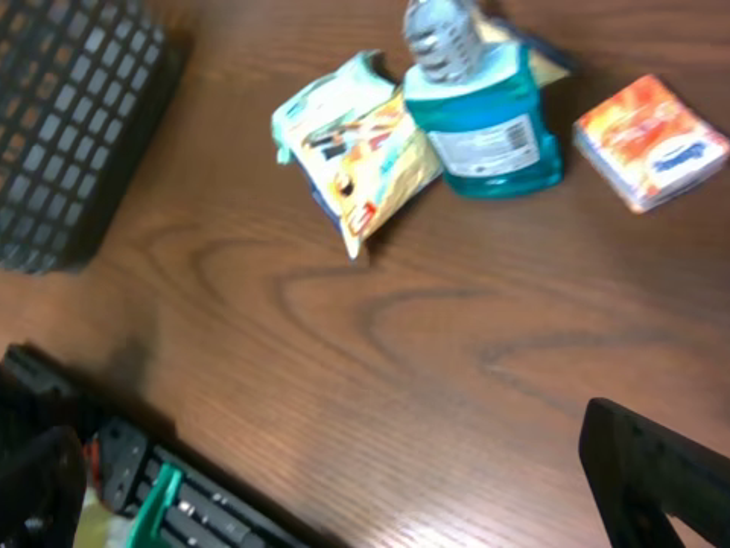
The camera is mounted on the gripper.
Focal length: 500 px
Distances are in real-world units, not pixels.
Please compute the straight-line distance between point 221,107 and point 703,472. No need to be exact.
As the crow flies, point 221,107 to point 703,472 is 57cm.
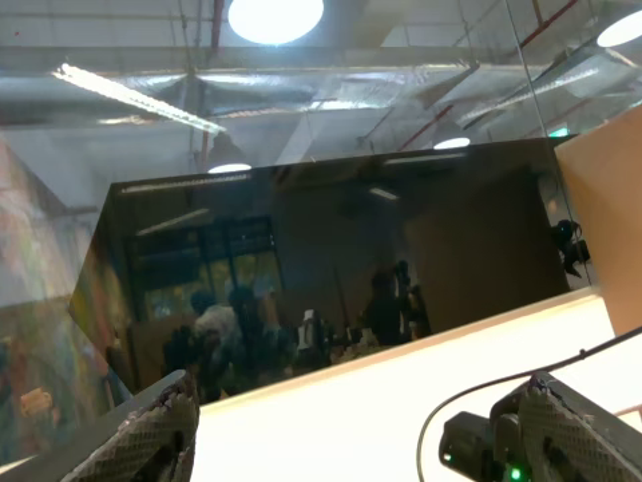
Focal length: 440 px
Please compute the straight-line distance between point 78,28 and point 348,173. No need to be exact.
As the crow flies, point 78,28 to point 348,173 is 165cm.
